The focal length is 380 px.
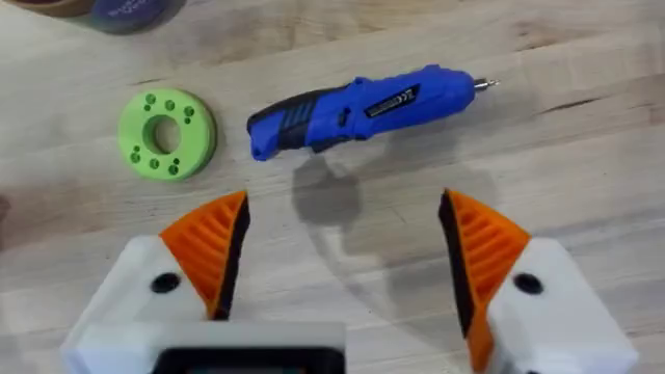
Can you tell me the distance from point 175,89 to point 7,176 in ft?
0.68

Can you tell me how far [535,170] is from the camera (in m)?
0.36

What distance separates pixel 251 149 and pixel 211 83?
8.7 cm

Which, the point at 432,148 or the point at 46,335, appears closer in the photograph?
the point at 432,148

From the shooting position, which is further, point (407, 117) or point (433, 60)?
point (433, 60)

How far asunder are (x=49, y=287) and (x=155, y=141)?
195 millimetres

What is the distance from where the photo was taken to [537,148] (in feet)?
1.18

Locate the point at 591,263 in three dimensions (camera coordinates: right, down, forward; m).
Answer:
(0.244, 0.079, 0.365)

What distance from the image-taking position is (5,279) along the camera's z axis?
1.309 feet

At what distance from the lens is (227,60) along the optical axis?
36.9 cm

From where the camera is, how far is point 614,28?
0.35 meters

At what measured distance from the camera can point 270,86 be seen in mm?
368

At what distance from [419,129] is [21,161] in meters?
0.40

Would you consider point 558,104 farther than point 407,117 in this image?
Yes

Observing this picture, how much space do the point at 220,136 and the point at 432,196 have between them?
0.707 ft

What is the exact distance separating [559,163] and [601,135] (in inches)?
1.78

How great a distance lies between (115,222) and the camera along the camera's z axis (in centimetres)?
38.7

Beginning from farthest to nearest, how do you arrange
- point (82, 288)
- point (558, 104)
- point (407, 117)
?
point (82, 288) > point (558, 104) > point (407, 117)

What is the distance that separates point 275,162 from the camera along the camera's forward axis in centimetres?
37.4

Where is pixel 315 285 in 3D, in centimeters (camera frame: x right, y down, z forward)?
(-2.2, 10.4, 38.1)

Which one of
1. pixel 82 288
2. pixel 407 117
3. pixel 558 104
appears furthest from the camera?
pixel 82 288

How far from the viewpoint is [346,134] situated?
0.32 meters

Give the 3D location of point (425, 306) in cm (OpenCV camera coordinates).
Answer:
(8.7, 12.5, 37.6)
